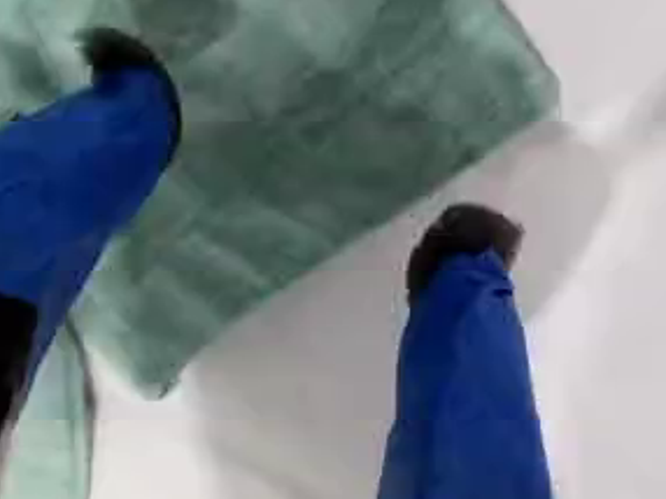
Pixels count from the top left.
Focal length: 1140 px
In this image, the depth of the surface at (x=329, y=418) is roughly 23.4 centimetres.
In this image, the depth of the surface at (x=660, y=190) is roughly 17.9 centimetres.
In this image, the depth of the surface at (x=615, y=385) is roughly 19.7 centimetres.
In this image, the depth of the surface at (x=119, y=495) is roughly 26.3 centimetres.
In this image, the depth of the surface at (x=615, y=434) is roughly 20.1 centimetres.
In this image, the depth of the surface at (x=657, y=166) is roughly 17.8 centimetres.
